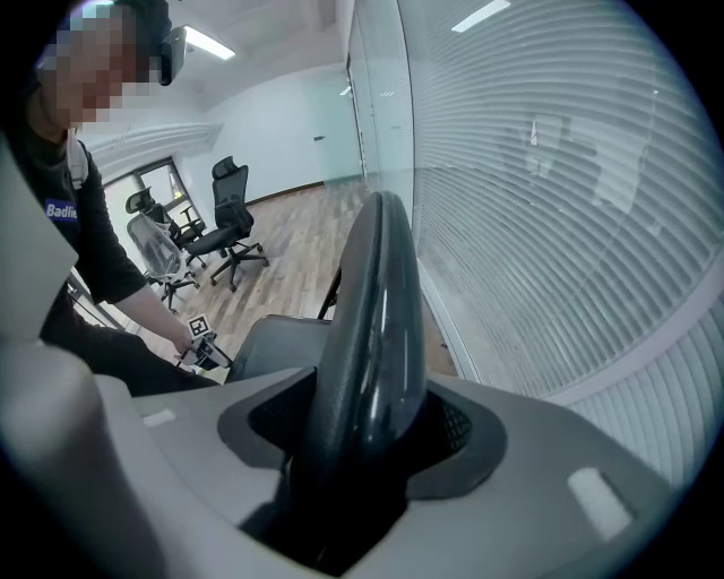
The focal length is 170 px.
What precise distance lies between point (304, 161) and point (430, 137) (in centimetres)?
409.8

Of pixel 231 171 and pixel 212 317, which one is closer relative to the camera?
pixel 212 317

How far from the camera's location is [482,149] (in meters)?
0.364

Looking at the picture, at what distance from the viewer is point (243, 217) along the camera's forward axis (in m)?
1.432

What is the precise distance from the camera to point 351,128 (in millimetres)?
2973

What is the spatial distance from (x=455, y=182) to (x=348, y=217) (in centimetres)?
175.3

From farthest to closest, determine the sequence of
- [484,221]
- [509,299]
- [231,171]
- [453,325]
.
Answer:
[231,171], [453,325], [484,221], [509,299]

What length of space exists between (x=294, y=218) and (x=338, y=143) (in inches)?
93.72

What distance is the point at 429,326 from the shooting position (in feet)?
3.008

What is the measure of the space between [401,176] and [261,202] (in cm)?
452.1

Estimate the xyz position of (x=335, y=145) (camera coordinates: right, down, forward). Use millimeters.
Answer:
(-575, -3260, 3239)

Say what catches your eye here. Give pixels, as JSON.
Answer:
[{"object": "backrest", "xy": [371, 304]}]

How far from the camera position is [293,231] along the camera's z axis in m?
2.146

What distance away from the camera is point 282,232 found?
7.234 ft

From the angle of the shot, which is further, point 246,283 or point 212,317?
point 246,283

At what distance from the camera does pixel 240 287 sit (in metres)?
1.446

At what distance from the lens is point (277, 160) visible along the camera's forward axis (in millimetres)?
3378

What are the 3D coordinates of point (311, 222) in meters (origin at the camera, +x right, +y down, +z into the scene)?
(-0.688, -0.913, 2.270)
